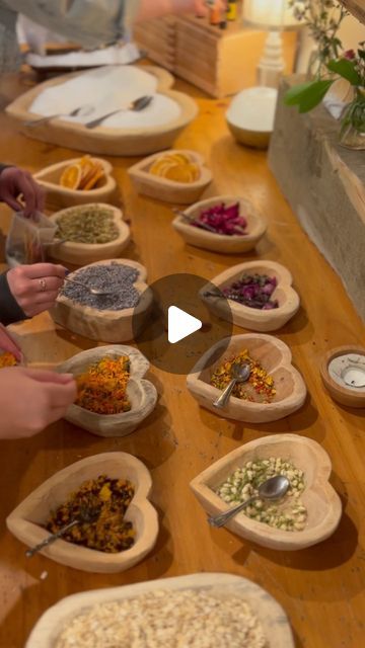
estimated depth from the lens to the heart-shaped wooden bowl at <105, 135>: 2.1 m
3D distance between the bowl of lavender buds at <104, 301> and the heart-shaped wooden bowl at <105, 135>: 0.6 m
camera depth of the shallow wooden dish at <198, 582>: 1.3 m
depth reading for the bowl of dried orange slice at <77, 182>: 1.9 m
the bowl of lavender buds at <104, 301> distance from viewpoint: 1.6 m
